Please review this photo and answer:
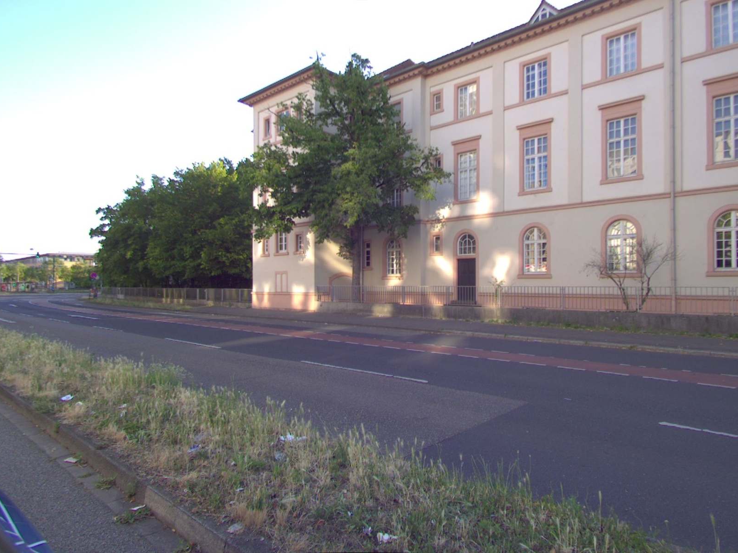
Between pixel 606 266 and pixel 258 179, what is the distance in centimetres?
1514

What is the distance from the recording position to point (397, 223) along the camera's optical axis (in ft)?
72.1

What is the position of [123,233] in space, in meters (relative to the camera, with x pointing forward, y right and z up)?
(36.97, -19.88, 3.39)

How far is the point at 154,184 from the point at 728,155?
40335 mm

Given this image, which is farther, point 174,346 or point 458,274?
point 458,274

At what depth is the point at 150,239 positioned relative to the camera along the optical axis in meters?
35.1

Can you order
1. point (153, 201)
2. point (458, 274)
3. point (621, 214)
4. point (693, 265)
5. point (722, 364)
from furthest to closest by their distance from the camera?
1. point (153, 201)
2. point (458, 274)
3. point (621, 214)
4. point (693, 265)
5. point (722, 364)

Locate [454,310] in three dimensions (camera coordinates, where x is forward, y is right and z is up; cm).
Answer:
(1884, 348, -135)

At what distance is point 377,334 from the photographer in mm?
15277

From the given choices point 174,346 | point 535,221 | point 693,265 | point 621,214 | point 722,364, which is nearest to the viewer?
point 722,364

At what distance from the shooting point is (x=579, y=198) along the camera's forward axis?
19.6 m

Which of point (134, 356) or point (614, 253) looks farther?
point (614, 253)

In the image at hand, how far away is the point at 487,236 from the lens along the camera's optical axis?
2250 cm

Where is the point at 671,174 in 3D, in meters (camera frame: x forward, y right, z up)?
(17.39, 11.35, 3.71)

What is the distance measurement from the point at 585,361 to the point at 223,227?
2951 cm

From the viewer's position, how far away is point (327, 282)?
25383 mm

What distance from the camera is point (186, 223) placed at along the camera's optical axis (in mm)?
33689

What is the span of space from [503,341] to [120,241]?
1361 inches

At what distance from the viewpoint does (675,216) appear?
56.8 feet

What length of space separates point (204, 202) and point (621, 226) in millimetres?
27847

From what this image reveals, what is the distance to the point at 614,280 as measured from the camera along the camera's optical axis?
736 inches

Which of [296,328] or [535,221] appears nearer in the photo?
[296,328]

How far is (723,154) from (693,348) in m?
9.47
